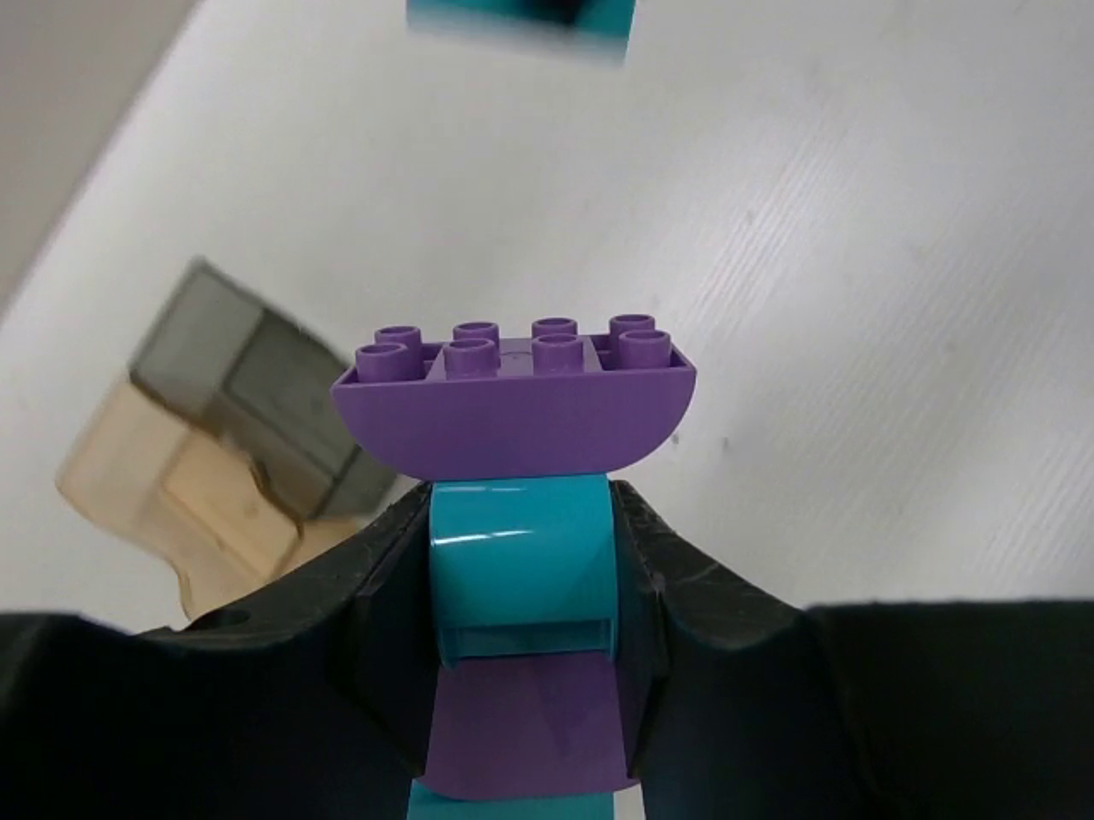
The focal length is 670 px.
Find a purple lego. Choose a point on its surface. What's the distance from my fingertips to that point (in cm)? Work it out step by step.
Where the fingertips would meet: at (525, 492), depth ≈ 14.9 cm
Purple lego: at (556, 402), depth ≈ 11.7 cm
Ahead = object depth - fingertip depth = 11.7 - 14.9 = -3.2 cm
Right of the fingertips ≈ 0.7 cm
Down from the fingertips ≈ -1.9 cm
Total distance = sqrt(ahead^2 + right^2 + down^2) = sqrt((-3.2)^2 + 0.7^2 + (-1.9)^2) = 3.8 cm
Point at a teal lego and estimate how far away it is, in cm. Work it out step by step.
Location: (522, 547)
Edge pixels: (517, 479), (528, 653)
Span in the image = sqrt((528 - 517)^2 + (653 - 479)^2) = 174 px
Real span ≈ 3.2 cm
Depth = focal length * real span / span in the image = 670 * 3.2 / 174 = 12.3 cm
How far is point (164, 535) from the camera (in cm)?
40.7
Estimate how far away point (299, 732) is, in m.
0.062
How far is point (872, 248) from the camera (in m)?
0.348
